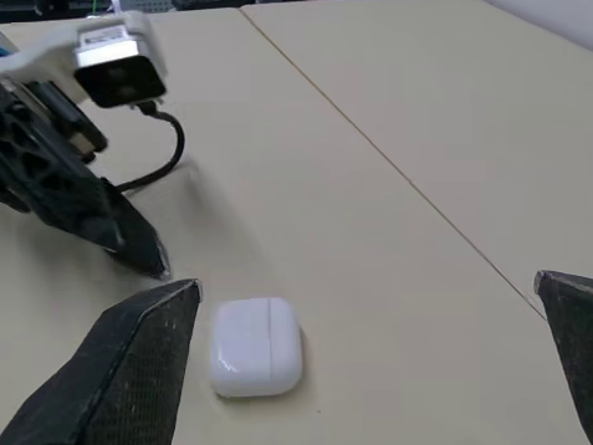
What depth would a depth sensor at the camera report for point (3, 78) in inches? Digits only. 9.7
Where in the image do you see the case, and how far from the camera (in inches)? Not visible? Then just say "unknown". (255, 347), 8.6 in
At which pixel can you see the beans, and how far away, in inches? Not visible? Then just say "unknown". unknown
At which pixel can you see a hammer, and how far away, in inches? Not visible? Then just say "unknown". unknown
